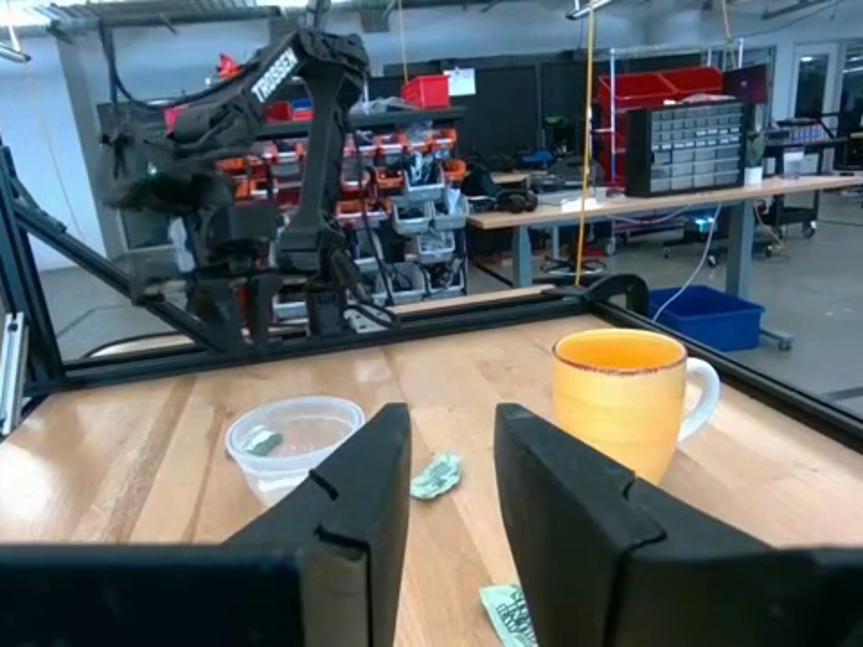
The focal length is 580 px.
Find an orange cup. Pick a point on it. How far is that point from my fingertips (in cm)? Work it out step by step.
Where the fingertips would meet: pixel (451, 426), depth: about 10.9 cm
Orange cup: pixel (619, 396), depth: about 36.8 cm
Forward = object depth - fingertip depth = 36.8 - 10.9 = 25.9 cm
Right of the fingertips: about 13.2 cm
Down from the fingertips: about 2.5 cm
Distance = sqrt(forward^2 + right^2 + down^2) = sqrt(25.9^2 + 13.2^2 + 2.5^2) = 29.2 cm
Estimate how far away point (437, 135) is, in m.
2.50
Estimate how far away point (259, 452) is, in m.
0.46
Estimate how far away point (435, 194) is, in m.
2.47
